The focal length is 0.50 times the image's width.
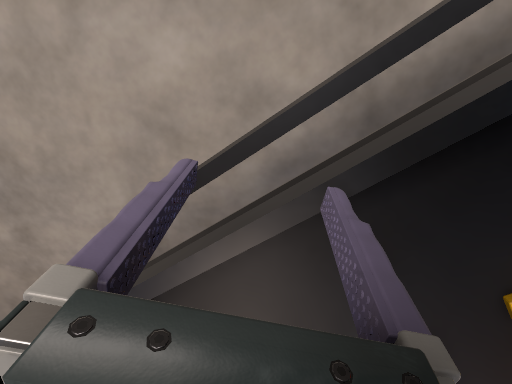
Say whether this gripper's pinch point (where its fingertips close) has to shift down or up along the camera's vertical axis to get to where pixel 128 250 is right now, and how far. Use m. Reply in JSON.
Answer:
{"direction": "down", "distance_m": 0.023}

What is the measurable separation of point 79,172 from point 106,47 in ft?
1.715

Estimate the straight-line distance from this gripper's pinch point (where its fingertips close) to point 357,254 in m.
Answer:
0.077

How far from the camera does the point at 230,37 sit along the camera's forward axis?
86.8 centimetres

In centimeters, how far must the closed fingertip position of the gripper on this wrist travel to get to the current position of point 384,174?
8.6

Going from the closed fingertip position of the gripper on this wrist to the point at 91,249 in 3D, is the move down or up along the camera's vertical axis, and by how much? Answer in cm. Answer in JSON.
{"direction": "down", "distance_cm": 2.2}

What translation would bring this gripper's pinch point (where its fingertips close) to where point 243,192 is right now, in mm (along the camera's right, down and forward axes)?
(-56, 6, 953)

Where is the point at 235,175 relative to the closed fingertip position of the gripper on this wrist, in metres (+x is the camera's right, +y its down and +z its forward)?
(-0.087, -0.063, 0.920)

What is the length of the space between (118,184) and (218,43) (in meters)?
0.704

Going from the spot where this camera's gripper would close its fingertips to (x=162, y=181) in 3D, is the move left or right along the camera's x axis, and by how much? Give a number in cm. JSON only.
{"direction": "left", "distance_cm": 4.9}

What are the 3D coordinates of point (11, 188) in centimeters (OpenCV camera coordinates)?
(-108.7, -1.6, 118.3)

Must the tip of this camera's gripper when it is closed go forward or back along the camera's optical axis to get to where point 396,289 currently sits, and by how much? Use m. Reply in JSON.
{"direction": "back", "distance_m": 0.076}

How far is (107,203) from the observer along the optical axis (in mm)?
1187

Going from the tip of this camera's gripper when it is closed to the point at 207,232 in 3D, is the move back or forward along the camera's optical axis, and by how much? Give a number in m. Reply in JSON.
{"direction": "forward", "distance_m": 0.104}

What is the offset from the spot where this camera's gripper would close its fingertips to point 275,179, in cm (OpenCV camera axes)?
(7.6, -4.7, 91.7)

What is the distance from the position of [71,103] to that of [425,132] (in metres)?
1.187

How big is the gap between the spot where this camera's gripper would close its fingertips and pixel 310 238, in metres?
0.093

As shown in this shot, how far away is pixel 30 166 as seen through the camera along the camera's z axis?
3.697ft

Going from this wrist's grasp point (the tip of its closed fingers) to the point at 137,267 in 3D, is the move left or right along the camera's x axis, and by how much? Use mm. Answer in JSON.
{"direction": "left", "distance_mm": 46}

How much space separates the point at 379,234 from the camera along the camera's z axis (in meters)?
0.230
